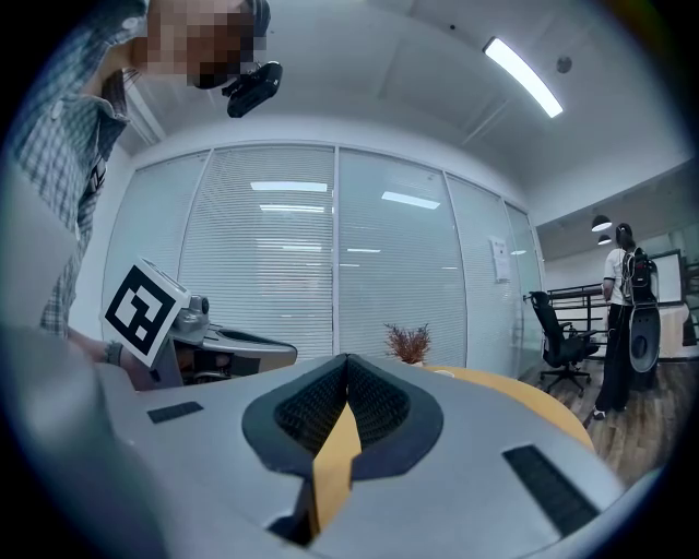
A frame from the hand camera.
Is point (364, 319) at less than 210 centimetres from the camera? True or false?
True.

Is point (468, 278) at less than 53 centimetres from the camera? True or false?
False.

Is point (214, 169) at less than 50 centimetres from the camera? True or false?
False.

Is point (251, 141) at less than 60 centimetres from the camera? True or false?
False.

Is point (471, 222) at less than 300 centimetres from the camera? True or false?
True.

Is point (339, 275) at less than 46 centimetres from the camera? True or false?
False.

